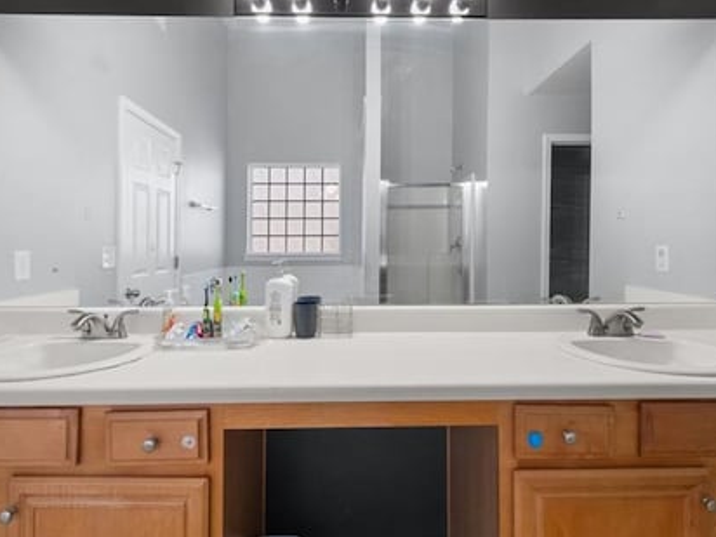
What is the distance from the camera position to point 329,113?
170 cm

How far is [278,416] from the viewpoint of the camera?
1057 mm

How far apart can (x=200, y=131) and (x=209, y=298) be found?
61 cm

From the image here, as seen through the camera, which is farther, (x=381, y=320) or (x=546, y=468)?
(x=381, y=320)

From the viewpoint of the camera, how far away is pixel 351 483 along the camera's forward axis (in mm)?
1804

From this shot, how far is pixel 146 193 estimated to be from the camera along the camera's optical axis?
1698 millimetres

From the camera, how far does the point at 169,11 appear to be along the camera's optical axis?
1641mm

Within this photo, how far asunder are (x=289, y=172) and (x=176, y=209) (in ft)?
1.36

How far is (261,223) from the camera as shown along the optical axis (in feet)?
5.52

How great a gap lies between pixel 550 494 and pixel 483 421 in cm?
21

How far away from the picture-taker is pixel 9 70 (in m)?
1.60

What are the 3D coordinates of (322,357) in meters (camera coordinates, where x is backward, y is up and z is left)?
(-1.30, -0.24, 0.10)

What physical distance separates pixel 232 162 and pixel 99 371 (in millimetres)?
866

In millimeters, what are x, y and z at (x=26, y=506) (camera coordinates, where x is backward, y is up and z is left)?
(-998, -494, 687)

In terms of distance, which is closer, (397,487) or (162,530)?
(162,530)

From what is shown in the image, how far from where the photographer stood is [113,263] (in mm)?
1640

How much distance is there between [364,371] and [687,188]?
1.38 meters

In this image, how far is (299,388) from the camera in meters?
1.04

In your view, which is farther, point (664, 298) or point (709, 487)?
point (664, 298)

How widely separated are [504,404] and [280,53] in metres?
1.35

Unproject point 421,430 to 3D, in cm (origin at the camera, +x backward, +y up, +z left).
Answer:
(-184, -61, -24)
